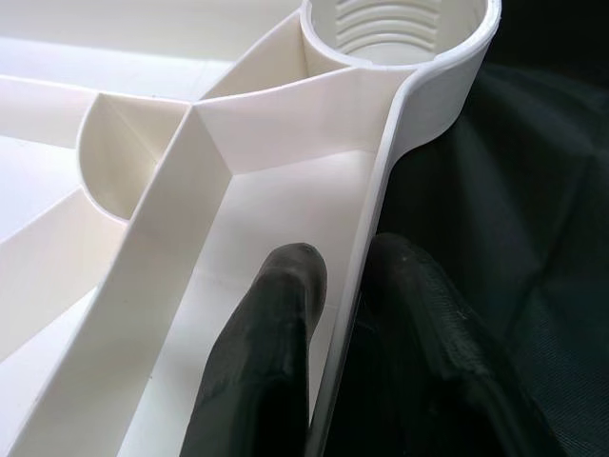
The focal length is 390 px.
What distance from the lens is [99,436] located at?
0.354 feet

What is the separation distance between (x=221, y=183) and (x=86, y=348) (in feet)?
0.247

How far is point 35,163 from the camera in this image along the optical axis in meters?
0.184

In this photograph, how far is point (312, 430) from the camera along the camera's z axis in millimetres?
67

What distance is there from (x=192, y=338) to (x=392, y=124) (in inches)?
3.60

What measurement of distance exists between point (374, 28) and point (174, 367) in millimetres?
143

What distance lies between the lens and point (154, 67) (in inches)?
7.87

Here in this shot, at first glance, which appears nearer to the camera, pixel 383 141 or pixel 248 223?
pixel 383 141

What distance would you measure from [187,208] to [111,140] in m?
0.039

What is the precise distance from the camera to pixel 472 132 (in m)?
0.140

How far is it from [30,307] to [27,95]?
0.088m

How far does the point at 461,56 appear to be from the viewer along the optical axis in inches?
4.05

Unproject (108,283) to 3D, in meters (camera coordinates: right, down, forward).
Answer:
(-0.054, 0.015, 0.105)

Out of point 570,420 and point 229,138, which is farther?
point 229,138

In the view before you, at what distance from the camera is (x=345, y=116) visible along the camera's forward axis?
5.00 inches

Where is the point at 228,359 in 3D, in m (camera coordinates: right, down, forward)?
(-0.013, 0.021, 0.061)

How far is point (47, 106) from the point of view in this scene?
161mm

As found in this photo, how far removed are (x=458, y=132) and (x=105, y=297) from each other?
0.418 feet

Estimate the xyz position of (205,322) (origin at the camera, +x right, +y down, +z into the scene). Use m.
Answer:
(-0.035, 0.032, 0.130)

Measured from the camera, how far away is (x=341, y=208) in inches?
5.36

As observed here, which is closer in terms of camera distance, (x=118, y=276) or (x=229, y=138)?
(x=118, y=276)
